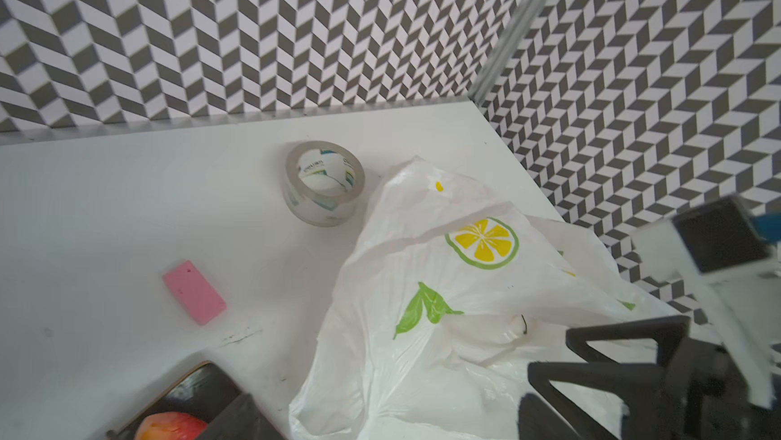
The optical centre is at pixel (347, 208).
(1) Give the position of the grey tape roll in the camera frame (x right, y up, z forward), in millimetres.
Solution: (-81, 72, 445)
